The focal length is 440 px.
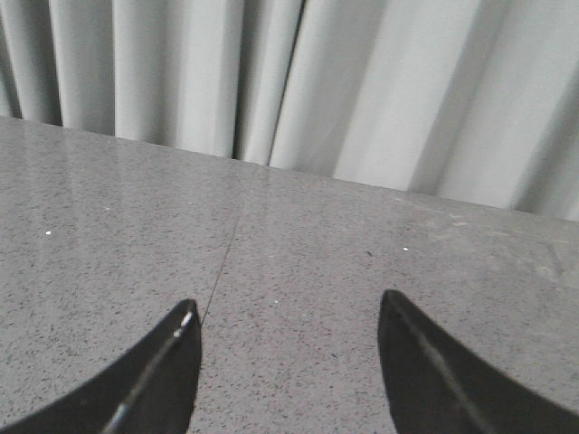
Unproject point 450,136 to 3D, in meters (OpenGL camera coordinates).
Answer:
(0.258, 0.111, -0.707)

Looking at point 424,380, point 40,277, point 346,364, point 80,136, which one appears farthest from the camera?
point 80,136

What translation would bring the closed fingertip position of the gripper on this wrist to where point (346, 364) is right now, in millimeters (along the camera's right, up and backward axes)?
(50, -109, -281)

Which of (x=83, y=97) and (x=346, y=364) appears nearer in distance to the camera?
(x=346, y=364)

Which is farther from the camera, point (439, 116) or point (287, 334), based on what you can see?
point (439, 116)

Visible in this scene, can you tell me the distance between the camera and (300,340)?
0.412 meters

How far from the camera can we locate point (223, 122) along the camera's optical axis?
2.237ft

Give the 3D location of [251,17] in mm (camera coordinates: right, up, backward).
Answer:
(-50, 263, -625)

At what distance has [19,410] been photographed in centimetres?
31.4

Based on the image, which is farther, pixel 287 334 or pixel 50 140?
pixel 50 140

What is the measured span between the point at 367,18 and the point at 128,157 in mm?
398

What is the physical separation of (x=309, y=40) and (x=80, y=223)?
0.376 m

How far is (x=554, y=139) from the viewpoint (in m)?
0.686

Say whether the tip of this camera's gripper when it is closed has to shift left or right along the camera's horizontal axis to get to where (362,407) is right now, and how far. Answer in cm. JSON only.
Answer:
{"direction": "right", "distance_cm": 5.8}

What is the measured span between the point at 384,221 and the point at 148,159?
0.356 m

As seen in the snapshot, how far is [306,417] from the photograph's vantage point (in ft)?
1.139

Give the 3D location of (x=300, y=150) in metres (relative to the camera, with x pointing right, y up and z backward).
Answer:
(0.022, 0.089, -0.707)

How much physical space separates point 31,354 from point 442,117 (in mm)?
592

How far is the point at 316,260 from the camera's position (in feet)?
1.707

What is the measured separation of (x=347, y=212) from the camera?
2.064ft

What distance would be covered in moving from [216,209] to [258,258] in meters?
0.109

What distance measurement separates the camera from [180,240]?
0.511 m

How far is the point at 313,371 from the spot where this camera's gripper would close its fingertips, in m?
0.291

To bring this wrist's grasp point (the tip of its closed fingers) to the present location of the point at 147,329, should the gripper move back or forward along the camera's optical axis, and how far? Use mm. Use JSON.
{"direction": "forward", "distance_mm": 277}

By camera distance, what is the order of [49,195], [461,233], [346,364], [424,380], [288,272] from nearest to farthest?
[424,380]
[346,364]
[288,272]
[49,195]
[461,233]

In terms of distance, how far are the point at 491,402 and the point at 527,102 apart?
694 mm

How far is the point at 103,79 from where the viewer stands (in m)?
0.700
